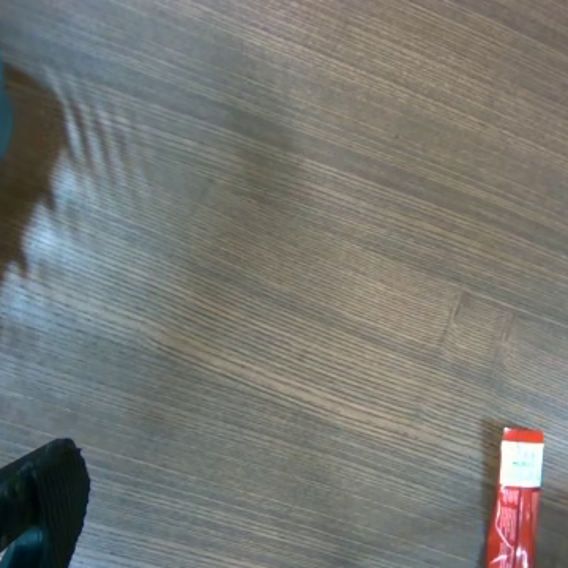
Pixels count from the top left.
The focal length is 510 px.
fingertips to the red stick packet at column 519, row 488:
9.9 in.
